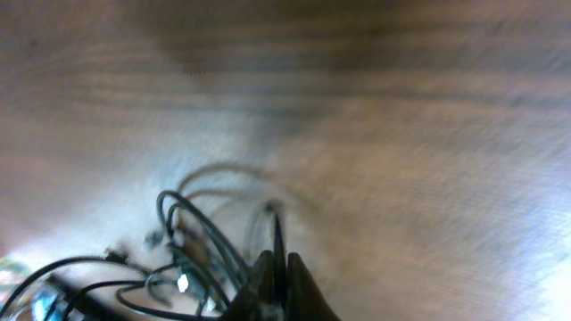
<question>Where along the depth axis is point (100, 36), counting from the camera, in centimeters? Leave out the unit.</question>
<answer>17.0</answer>
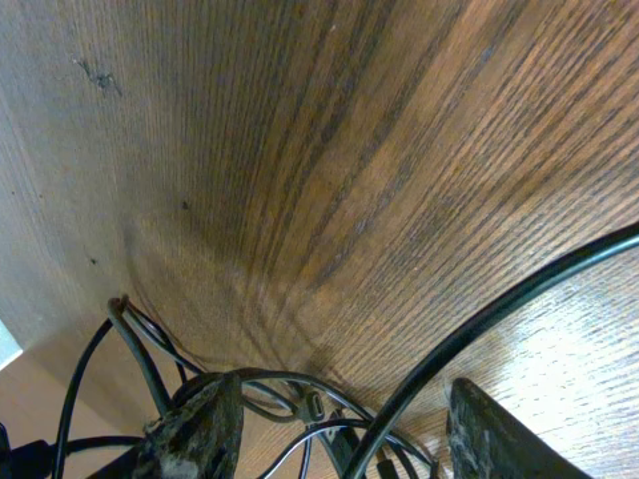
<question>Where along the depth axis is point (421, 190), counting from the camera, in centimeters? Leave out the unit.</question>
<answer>10.4</answer>
